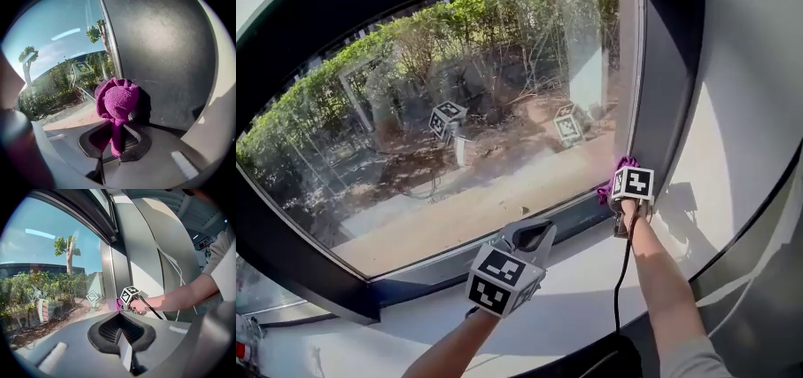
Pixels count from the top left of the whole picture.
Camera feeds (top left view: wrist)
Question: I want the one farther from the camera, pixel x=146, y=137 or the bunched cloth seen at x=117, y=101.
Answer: The bunched cloth seen at x=117, y=101, by depth.

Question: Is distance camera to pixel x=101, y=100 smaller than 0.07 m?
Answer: Nope

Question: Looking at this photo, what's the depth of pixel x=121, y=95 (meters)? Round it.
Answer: Roughly 0.10 m.

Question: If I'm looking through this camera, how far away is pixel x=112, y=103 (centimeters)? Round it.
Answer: About 10 cm.

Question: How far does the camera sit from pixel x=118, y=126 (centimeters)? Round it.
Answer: Roughly 9 cm from the viewpoint.

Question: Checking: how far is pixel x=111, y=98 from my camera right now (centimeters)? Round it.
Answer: Looks like 10 cm.

